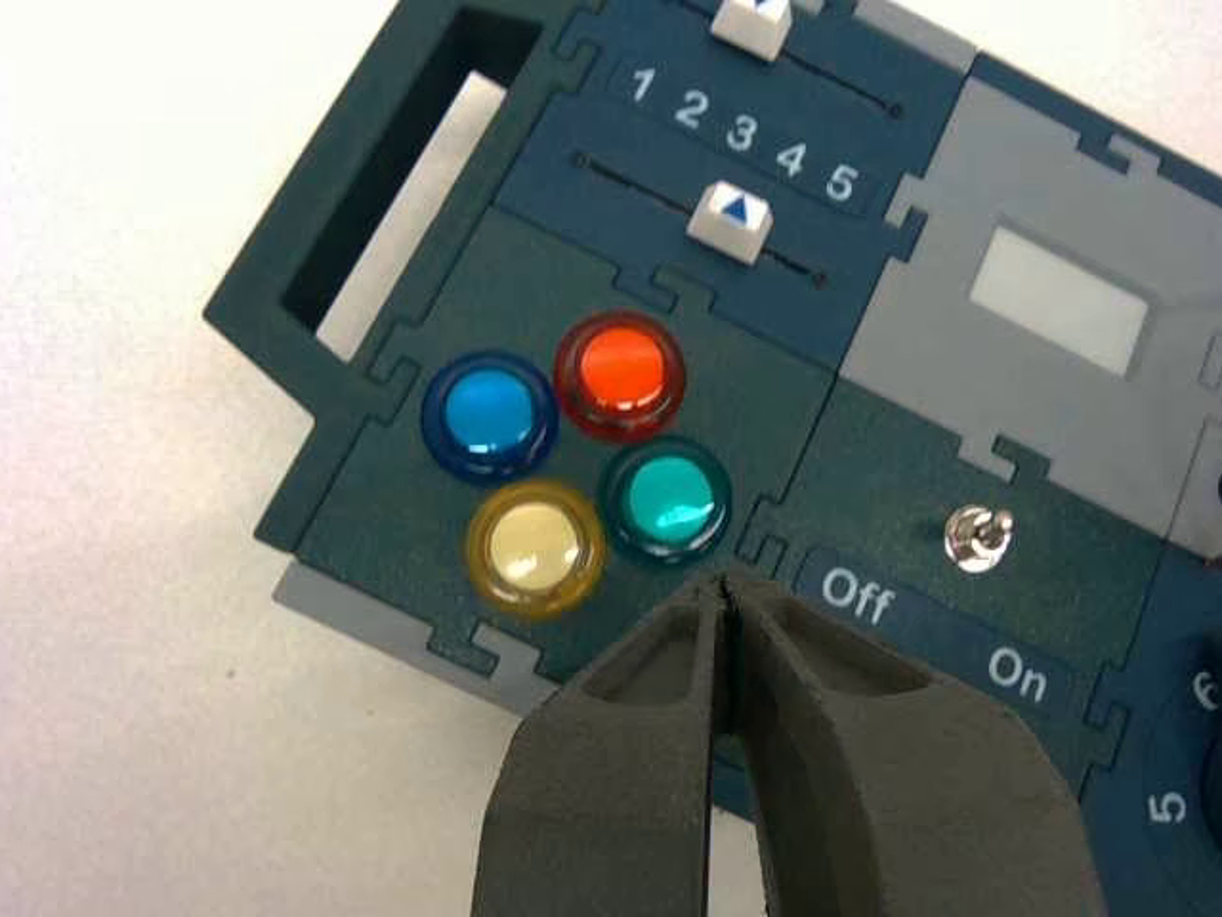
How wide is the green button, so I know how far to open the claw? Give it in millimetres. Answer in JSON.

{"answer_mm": 31}

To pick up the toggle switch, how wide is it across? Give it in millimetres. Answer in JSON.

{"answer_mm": 16}

